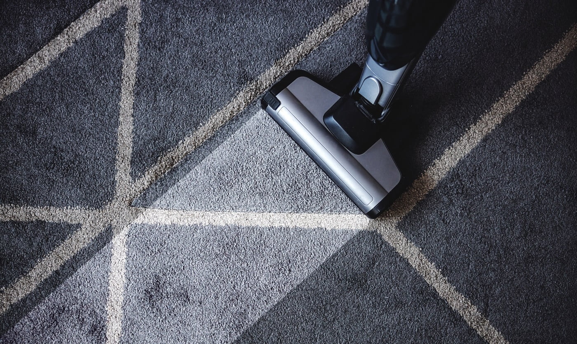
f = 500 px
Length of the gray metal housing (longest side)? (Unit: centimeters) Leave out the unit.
21.8

